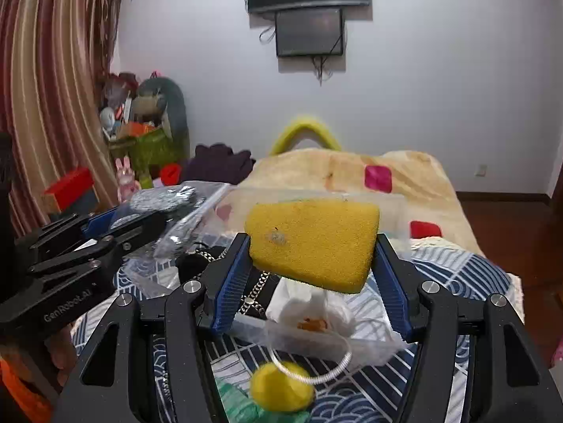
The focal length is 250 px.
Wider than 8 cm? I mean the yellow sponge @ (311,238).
No.
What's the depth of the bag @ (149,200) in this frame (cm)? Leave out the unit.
15.0
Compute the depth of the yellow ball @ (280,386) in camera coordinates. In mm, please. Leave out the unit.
128
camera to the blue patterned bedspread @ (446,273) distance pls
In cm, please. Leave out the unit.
21.3
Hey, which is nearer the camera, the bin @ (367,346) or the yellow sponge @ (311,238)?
yellow sponge
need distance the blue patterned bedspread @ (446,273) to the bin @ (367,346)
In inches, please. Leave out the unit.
5.5
